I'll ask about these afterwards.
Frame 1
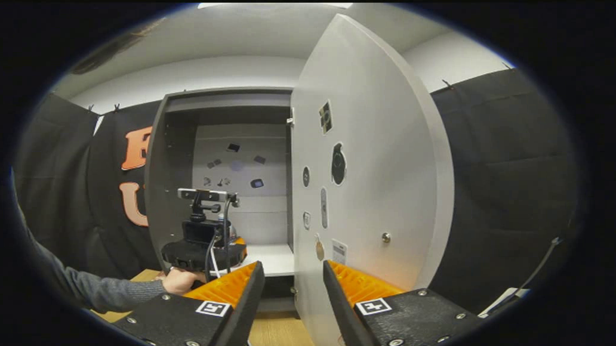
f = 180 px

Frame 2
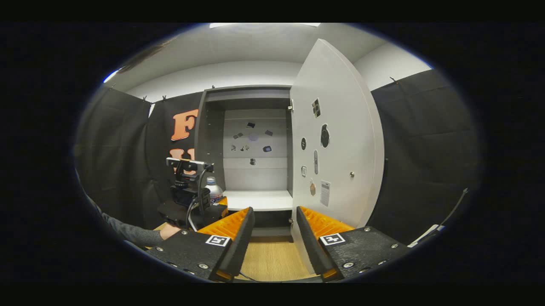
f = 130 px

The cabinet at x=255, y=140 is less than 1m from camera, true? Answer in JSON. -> {"estimate": true}
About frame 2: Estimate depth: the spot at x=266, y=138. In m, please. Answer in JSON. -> {"estimate_m": 0.749}
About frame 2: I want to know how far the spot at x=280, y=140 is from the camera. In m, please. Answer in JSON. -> {"estimate_m": 0.764}
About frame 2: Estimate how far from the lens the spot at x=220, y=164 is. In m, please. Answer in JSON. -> {"estimate_m": 0.689}
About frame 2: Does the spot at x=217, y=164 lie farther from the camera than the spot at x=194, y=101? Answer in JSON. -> {"estimate": false}
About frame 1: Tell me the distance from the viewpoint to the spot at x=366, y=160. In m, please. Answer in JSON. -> {"estimate_m": 0.148}
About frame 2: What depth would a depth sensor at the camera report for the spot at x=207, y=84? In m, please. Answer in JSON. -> {"estimate_m": 0.880}
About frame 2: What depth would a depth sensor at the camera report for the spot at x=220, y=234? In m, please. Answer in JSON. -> {"estimate_m": 0.084}
